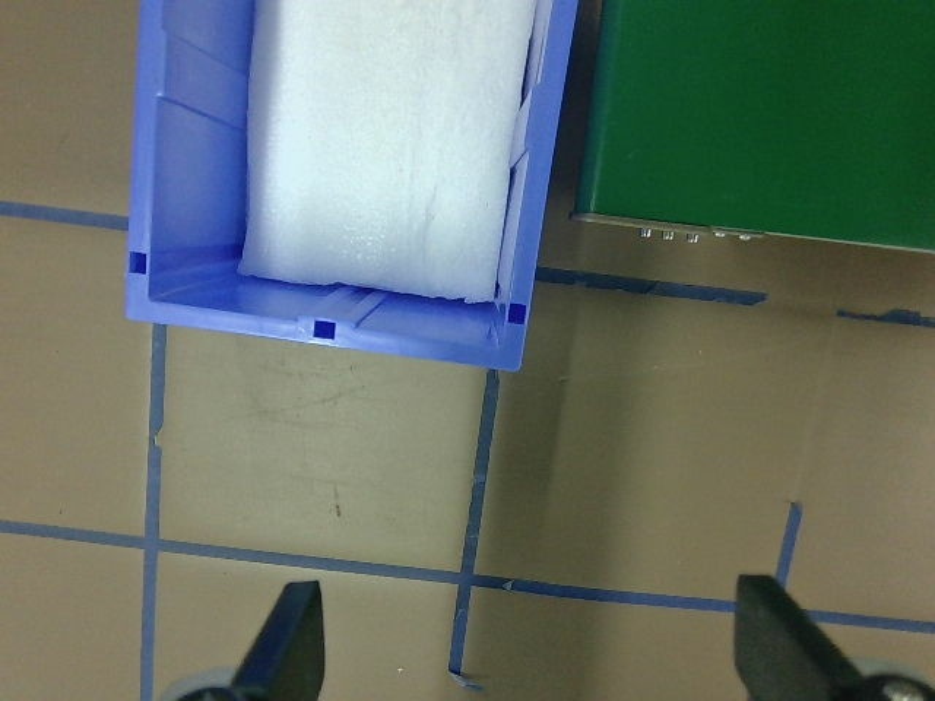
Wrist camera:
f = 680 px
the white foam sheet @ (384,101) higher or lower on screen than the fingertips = higher
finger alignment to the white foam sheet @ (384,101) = 66 millimetres left, then 185 millimetres up
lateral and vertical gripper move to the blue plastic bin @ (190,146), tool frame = 161 millimetres left, then 145 millimetres up
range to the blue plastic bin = 356 millimetres
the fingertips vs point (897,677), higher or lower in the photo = higher
